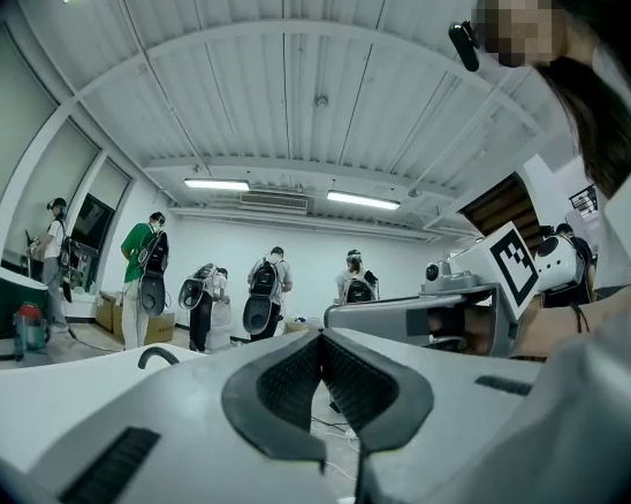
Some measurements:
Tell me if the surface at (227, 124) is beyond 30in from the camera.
Yes.

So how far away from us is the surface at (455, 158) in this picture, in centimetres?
188.2cm from the camera.

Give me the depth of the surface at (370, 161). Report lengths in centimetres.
231.1cm or so.

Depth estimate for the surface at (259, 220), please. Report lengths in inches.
Maybe 155.8in.

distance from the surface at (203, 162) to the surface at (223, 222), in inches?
Around 73.8in, point to point.

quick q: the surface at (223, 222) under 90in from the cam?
No.

